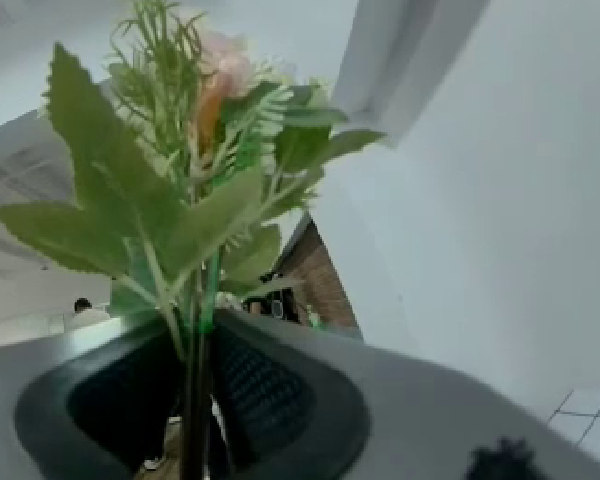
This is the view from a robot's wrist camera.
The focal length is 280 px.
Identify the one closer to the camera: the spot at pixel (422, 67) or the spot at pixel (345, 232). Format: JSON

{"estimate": "spot at pixel (422, 67)"}

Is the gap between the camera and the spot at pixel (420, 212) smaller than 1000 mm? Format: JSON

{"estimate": true}

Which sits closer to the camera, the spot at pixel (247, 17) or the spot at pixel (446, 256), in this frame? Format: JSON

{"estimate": "spot at pixel (446, 256)"}

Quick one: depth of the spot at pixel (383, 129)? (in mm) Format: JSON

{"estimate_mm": 800}

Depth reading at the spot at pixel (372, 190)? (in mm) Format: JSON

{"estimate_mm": 765}

